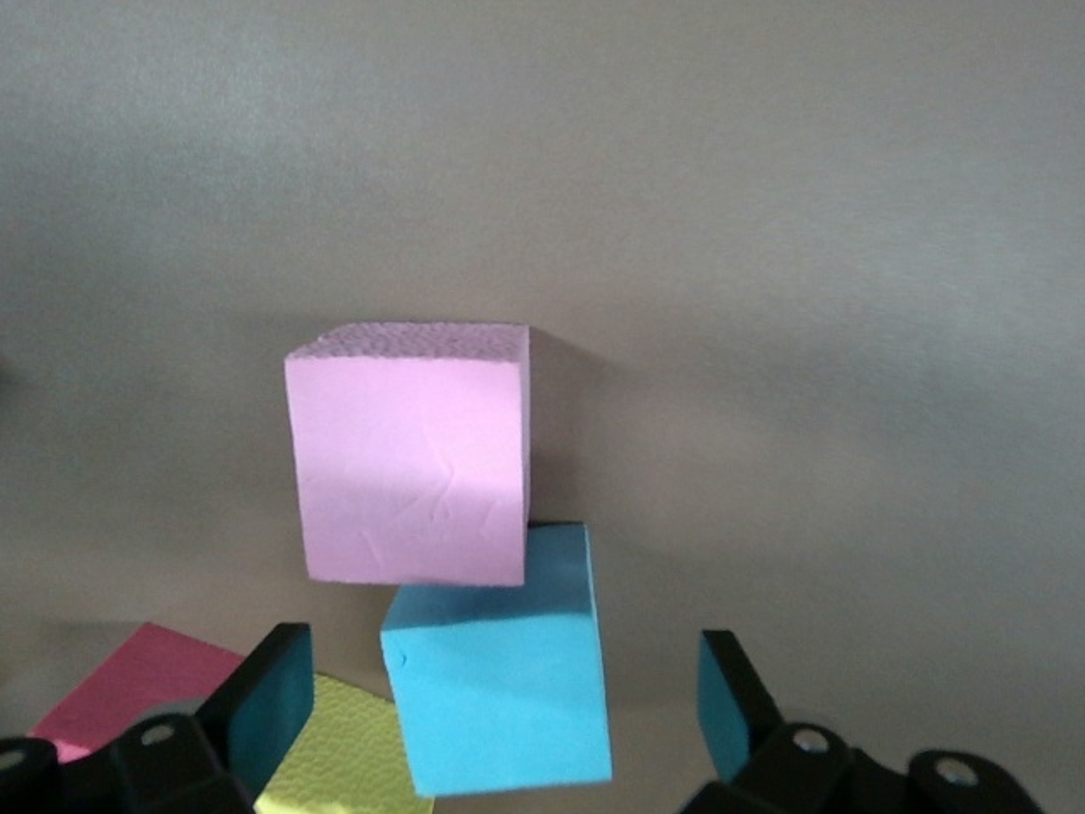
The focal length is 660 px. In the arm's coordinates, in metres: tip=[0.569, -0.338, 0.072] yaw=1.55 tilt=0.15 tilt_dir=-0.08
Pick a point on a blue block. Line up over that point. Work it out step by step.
Blue block: pixel (495, 669)
Where the gripper would land: (511, 623)
Error right in the image ≈ -0.005 m
Error up in the image ≈ -0.015 m
Image right, in the arm's axes = (cos(yaw), sin(yaw)) = (cos(1.55), sin(1.55)) = (0.021, 1.000)
Image up, in the arm's axes = (-sin(yaw), cos(yaw)) = (-1.000, 0.021)
Move = error right * image right + error up * image up = -0.005 * (0.021, 1.000) + (-0.015) * (-1.000, 0.021) = (0.015, -0.005) m
Target = tip + move = (0.569, -0.338) + (0.015, -0.005) = (0.584, -0.343) m
Length of the move = sqrt(0.015^2 + (-0.005)^2) = 0.016 m
Lined up already (within 0.02 m)? 0.016 < 0.02, so yes
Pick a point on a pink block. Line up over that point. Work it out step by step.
Pink block: pixel (409, 411)
Where the gripper would land: (511, 623)
Error right in the image ≈ -0.023 m
Error up in the image ≈ 0.061 m
Image right, in the arm's axes = (cos(yaw), sin(yaw)) = (cos(1.55), sin(1.55)) = (0.021, 1.000)
Image up, in the arm's axes = (-sin(yaw), cos(yaw)) = (-1.000, 0.021)
Move = error right * image right + error up * image up = -0.023 * (0.021, 1.000) + 0.061 * (-1.000, 0.021) = (-0.061, -0.022) m
Target = tip + move = (0.569, -0.338) + (-0.061, -0.022) = (0.508, -0.360) m
Length of the move = sqrt((-0.061)^2 + (-0.022)^2) = 0.065 m
Lined up already (within 0.02 m)? 0.065 >= 0.02, so no
